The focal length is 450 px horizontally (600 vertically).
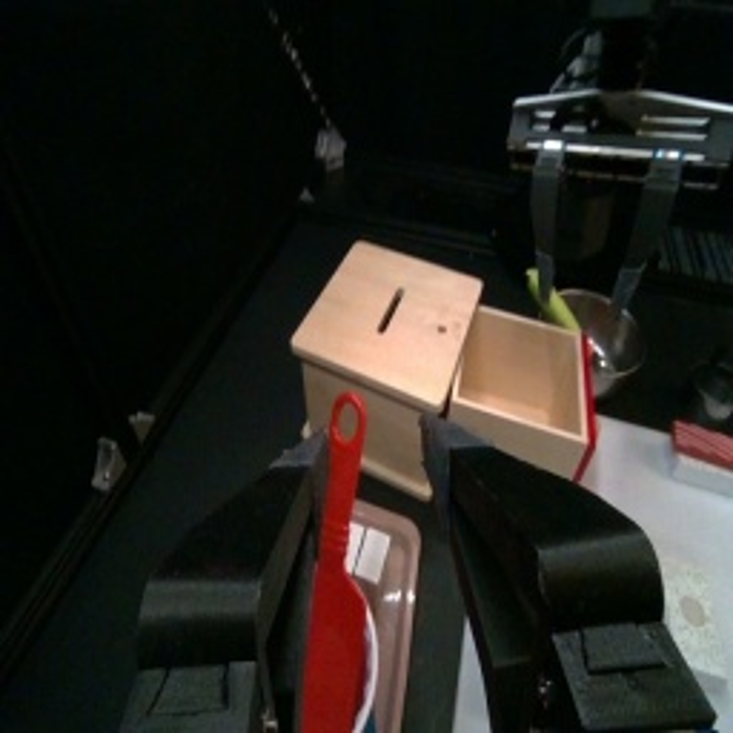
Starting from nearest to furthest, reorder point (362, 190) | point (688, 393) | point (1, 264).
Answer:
point (1, 264), point (688, 393), point (362, 190)

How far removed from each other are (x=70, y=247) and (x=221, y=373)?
19.1cm

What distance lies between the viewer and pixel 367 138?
0.837 metres

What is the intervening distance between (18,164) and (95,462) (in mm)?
211

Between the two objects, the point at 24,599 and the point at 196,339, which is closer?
the point at 24,599

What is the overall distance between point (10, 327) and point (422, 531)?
14.39 inches

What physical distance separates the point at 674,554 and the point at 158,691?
480mm

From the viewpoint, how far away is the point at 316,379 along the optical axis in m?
0.425

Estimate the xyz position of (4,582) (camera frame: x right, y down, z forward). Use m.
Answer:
(-0.296, 0.130, 0.362)

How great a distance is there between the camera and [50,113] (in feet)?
1.129

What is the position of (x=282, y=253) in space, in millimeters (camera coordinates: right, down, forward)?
(-126, -128, 659)

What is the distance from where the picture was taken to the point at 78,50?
1.179ft

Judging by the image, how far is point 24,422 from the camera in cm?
35.9

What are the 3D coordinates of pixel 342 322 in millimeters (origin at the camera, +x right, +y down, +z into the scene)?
(-24, -33, 419)

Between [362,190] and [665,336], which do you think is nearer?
[665,336]

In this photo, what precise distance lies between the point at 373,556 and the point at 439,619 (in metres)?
0.069

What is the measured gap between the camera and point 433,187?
0.773m

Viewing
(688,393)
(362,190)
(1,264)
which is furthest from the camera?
(362,190)

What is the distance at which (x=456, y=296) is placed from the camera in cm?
43.8

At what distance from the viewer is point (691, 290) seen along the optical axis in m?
0.623

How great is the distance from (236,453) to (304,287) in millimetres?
215

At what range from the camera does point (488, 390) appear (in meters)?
0.508

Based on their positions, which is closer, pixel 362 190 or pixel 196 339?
pixel 196 339
